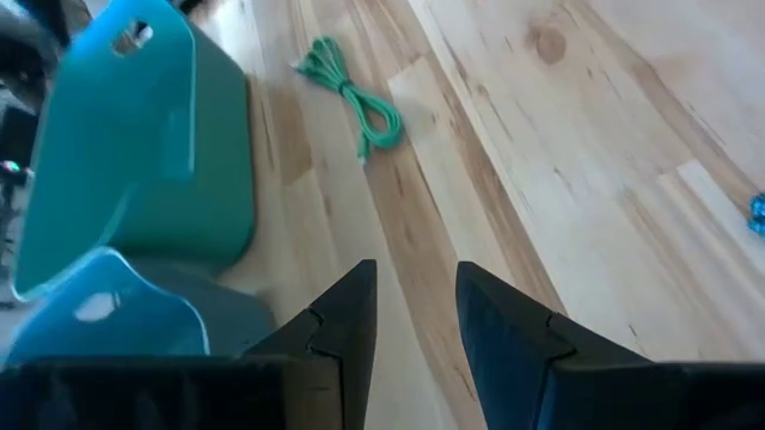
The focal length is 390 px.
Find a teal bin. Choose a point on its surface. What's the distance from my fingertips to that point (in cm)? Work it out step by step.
Where the fingertips would meet: at (421, 286), depth ≈ 11.0 cm
Teal bin: at (141, 163), depth ≈ 46.1 cm
Forward = object depth - fingertip depth = 46.1 - 11.0 = 35.1 cm
Right of the fingertips ≈ -30.3 cm
Down from the fingertips ≈ -8.6 cm
Distance = √(forward² + right² + down²) = √(35.1² + (-30.3)² + (-8.6)²) = 47.2 cm
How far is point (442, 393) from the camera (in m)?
0.229
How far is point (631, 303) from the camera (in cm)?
19.0
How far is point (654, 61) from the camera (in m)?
0.212
